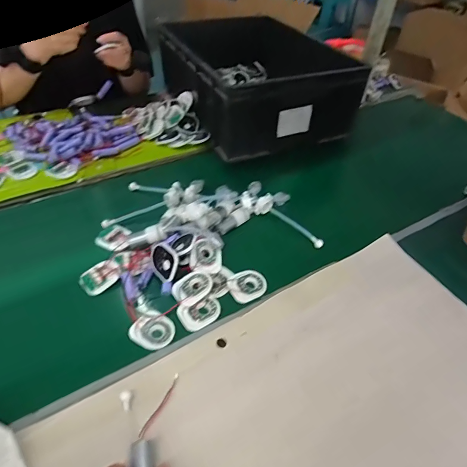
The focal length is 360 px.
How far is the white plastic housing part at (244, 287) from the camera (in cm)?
54.2
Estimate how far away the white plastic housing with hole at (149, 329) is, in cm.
48.7
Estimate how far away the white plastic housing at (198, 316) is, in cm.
50.7
